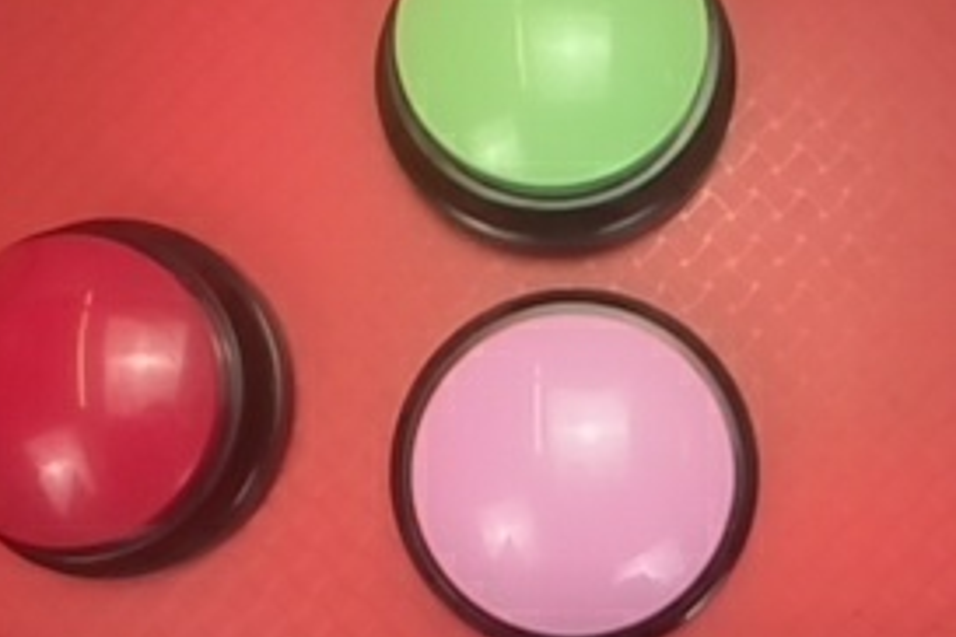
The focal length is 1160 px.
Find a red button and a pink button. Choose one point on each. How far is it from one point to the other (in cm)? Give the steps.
Red button: at (78, 390), depth ≈ 24.6 cm
Pink button: at (579, 470), depth ≈ 25.0 cm
Gap in the image plane ≈ 10.9 cm
Depth gap = 25.0 - 24.6 = 0.4 cm
Distance = √(gap in the image plane² + depth gap²) = √(10.9² + 0.4²) = 10.9 cm
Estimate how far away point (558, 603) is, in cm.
25.0
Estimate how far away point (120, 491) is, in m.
0.250
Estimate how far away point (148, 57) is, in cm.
28.8
